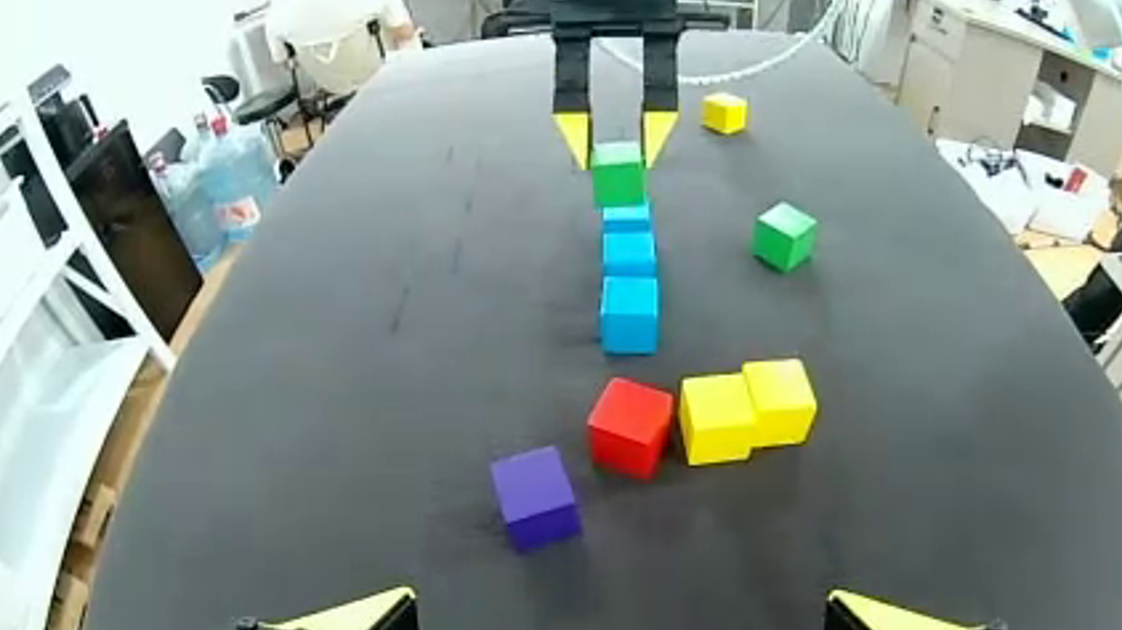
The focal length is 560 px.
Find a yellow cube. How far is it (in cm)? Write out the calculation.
Pixel: (719, 423)
Edges: (713, 375), (720, 460)
Apparent span = sqrt((720 - 713)^2 + (460 - 375)^2) = 85 px
Physical span ≈ 4.0 cm
Depth = focal length * physical span / apparent span = 560 * 4.0 / 85 = 26.4 cm
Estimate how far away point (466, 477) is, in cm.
26.5
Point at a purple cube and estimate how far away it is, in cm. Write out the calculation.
Pixel: (535, 501)
Edges: (523, 455), (547, 540)
Apparent span = sqrt((547 - 523)^2 + (540 - 455)^2) = 88 px
Physical span ≈ 3.8 cm
Depth = focal length * physical span / apparent span = 560 * 3.8 / 88 = 24.2 cm
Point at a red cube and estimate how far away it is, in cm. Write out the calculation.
Pixel: (631, 416)
Edges: (615, 468), (641, 387)
Apparent span = sqrt((641 - 615)^2 + (468 - 387)^2) = 85 px
Physical span ≈ 3.9 cm
Depth = focal length * physical span / apparent span = 560 * 3.9 / 85 = 25.7 cm
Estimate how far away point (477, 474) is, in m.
0.266
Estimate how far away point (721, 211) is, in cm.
40.3
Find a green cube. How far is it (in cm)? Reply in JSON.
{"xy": [785, 237], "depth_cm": 33.7}
